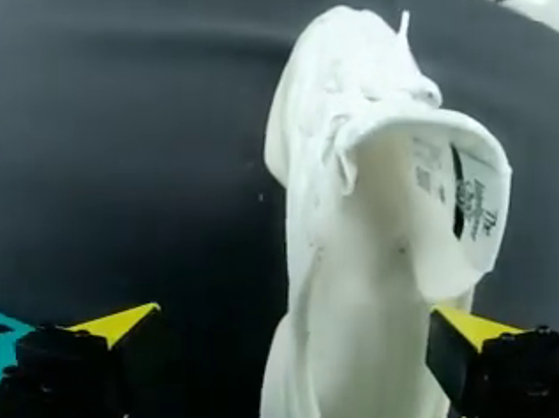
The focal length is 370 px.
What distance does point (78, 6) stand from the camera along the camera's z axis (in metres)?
0.265

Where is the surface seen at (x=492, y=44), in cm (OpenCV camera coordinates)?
(19.9, -14.9, 28.1)

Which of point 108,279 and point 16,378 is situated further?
point 108,279

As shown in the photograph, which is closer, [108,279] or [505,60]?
[108,279]

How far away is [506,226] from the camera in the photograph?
0.246m

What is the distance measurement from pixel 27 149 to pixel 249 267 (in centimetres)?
19.3

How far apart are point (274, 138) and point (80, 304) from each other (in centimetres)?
17.3

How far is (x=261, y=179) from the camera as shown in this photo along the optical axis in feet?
0.798

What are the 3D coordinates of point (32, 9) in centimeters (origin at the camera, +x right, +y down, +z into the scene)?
(-24.3, -18.3, 26.3)

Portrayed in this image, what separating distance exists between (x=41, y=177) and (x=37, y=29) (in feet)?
0.485

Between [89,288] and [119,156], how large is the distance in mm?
93

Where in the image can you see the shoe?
(344, 251)

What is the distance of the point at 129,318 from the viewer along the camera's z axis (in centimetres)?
9.2

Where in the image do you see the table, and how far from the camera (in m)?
(50,90), 0.247 m

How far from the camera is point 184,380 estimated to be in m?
0.215

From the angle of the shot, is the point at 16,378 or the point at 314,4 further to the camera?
the point at 314,4

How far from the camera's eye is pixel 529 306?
234 millimetres

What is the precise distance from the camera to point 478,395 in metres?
0.070

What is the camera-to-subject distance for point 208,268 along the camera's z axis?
230mm
